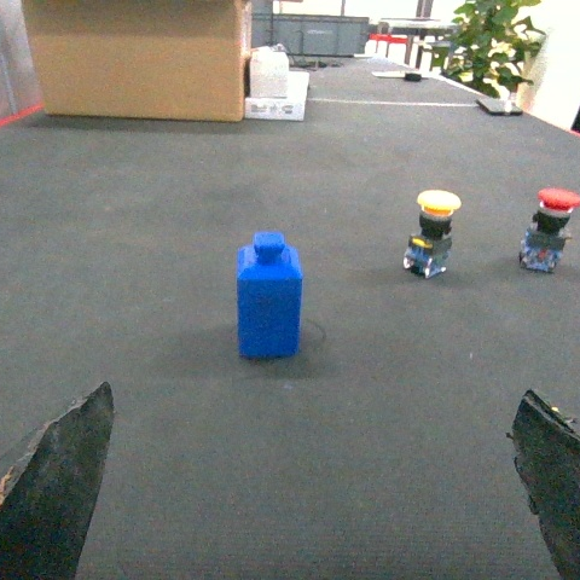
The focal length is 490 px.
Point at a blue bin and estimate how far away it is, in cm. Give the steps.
Pixel: (268, 272)
Endpoints: (270, 232), (270, 357)
Span in pixels = 357 - 232 = 125 px
Actual span ≈ 9.6 cm
Depth = focal length · actual span / span in pixels = 490 · 9.6 / 125 = 37.6 cm
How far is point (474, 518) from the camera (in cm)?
27.5
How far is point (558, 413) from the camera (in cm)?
9.0
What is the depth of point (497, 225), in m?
0.627
